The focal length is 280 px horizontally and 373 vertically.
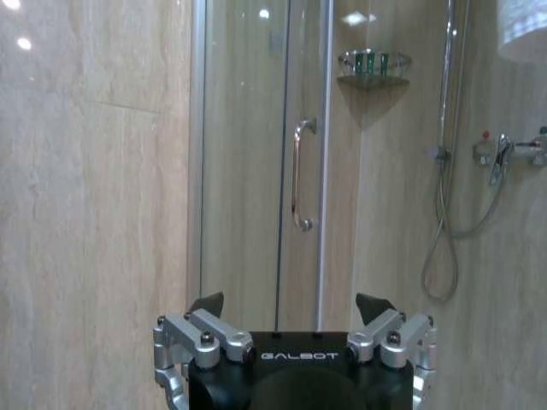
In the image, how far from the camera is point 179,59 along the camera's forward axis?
30.92 inches

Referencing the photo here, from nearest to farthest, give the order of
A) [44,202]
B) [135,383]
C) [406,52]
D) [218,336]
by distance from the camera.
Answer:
[218,336], [44,202], [135,383], [406,52]

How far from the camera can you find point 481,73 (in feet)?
3.188

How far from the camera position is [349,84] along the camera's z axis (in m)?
1.265

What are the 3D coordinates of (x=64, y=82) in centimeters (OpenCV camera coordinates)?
(-47.6, -21.3, 63.4)

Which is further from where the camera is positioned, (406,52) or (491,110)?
(406,52)

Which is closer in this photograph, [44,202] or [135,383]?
[44,202]

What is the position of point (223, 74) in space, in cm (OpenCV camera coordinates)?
(-13.5, -26.6, 74.5)

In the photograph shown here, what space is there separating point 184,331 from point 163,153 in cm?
71.1

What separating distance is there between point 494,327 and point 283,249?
868mm

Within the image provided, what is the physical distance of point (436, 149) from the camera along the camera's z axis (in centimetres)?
101.4

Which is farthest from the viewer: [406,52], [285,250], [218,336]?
[406,52]

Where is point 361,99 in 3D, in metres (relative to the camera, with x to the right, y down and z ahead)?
(0.416, -0.383, 1.316)

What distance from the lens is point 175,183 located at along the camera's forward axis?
31.56 inches

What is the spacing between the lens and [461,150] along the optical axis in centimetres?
101.7

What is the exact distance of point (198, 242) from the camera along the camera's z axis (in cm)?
82.1

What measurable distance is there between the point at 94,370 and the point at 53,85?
525 mm

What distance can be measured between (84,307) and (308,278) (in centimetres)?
56.5

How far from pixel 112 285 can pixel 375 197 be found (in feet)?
3.494

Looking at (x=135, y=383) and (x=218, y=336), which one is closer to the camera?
(x=218, y=336)

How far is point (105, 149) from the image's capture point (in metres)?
0.691

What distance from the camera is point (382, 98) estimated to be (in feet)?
4.148
